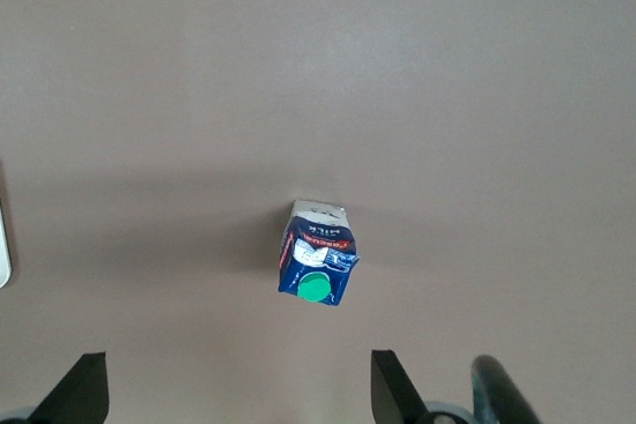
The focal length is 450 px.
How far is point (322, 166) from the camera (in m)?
0.631
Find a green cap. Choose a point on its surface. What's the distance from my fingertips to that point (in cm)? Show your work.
Where the fingertips would meet: pixel (239, 358), depth ≈ 16.4 cm
Green cap: pixel (313, 289), depth ≈ 48.9 cm
Ahead = object depth - fingertip depth = 48.9 - 16.4 = 32.5 cm
Right of the fingertips ≈ 6.0 cm
Down from the fingertips ≈ 4.2 cm
Distance = √(ahead² + right² + down²) = √(32.5² + 6.0² + 4.2²) = 33.3 cm
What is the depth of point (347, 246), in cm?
50.5
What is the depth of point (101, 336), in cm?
69.2
